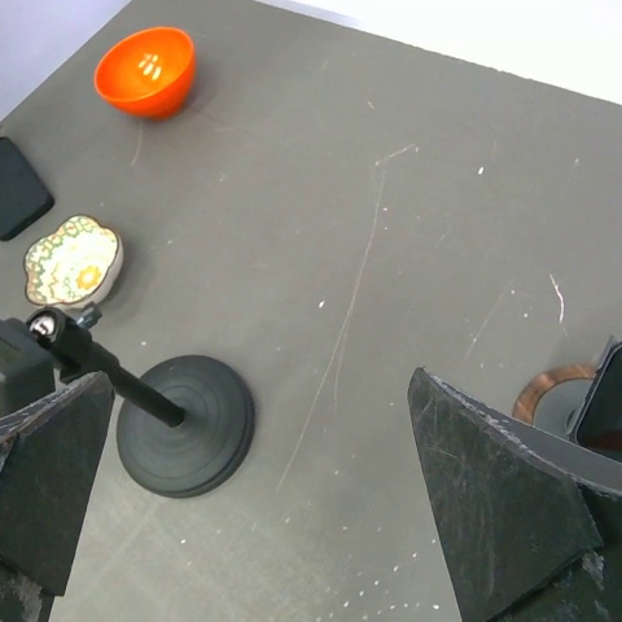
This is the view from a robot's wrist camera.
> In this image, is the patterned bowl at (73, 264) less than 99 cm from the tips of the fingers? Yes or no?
yes
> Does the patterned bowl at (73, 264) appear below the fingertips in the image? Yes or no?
no
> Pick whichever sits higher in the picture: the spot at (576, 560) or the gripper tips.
the gripper tips
